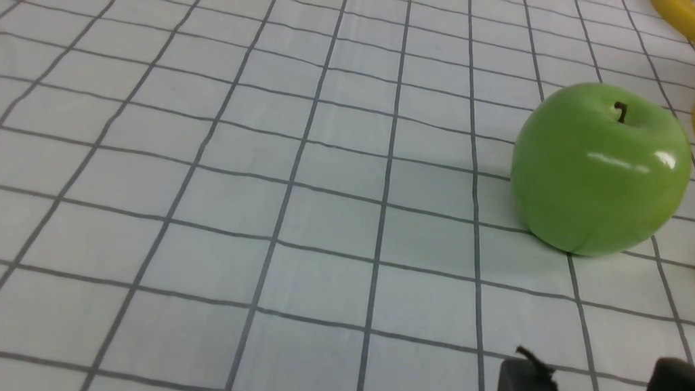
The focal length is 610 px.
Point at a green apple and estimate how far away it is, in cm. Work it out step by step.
Pixel: (602, 151)
Opposite edges: (517, 137), (677, 206)
Span in the image = √((677 − 517)² + (206 − 137)²) = 174 px
True span ≈ 7.6 cm
Depth = focal length × true span / span in the image = 610 × 7.6 / 174 = 26.6 cm
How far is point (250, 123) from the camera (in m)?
0.328
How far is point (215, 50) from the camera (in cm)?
37.1
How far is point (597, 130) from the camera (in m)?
0.261
